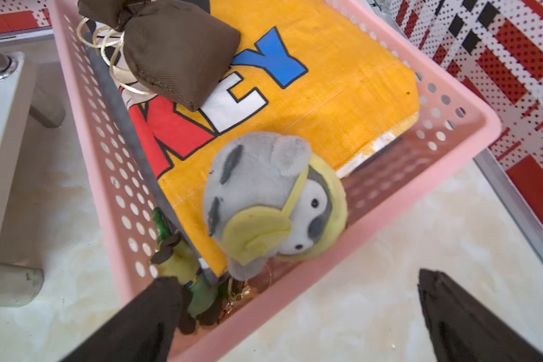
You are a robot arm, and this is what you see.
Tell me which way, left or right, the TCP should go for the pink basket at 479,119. It's right for the pink basket at 479,119.
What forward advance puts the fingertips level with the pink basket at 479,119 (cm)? 12.4 cm or so.
